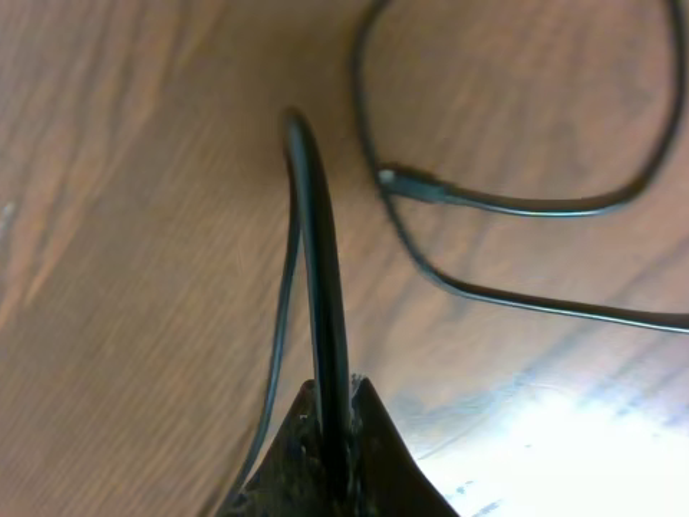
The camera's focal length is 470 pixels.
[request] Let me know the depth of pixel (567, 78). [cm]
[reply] 19
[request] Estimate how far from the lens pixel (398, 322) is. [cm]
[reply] 21
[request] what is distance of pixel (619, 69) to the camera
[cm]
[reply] 19
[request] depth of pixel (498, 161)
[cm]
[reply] 20
